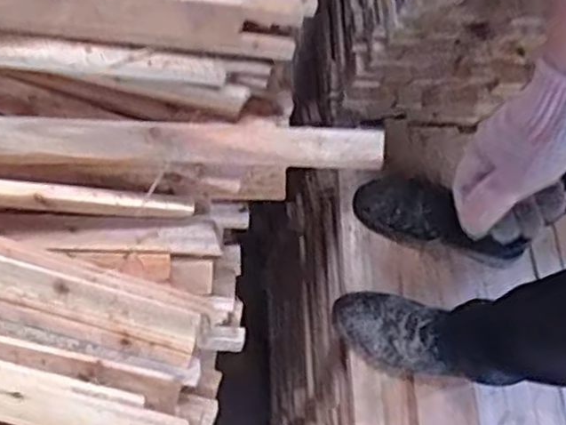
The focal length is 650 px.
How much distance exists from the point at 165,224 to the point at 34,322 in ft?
0.639

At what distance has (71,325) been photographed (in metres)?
0.722

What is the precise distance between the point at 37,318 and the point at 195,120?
28.8cm

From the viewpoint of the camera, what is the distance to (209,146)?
734 millimetres

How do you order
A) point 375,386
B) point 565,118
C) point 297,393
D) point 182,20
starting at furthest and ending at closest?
point 297,393 → point 375,386 → point 182,20 → point 565,118

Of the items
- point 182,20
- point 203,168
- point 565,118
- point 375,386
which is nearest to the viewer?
point 565,118

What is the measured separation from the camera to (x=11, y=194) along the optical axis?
0.715m

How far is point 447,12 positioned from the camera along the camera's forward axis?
2.680 feet

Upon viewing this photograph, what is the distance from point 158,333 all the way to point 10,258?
0.193 meters

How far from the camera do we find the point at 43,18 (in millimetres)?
634

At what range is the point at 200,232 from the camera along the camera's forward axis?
0.811 metres

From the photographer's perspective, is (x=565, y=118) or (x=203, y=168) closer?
(x=565, y=118)

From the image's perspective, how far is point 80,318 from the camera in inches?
28.53

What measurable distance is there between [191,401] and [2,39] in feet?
1.606

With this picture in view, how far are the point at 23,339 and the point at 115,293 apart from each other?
0.112 metres

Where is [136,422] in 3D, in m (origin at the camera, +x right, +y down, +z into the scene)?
(-0.158, 0.219, 0.694)

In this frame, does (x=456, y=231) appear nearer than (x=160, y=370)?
No

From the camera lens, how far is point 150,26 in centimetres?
66.7

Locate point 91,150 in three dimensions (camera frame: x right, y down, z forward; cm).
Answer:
(-21.8, -6.9, 70.7)

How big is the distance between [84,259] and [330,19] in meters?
0.576

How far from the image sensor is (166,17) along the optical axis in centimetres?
66.8

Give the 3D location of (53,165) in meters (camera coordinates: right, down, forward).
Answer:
(-0.272, -0.054, 0.735)

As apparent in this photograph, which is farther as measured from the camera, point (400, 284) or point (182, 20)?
point (400, 284)
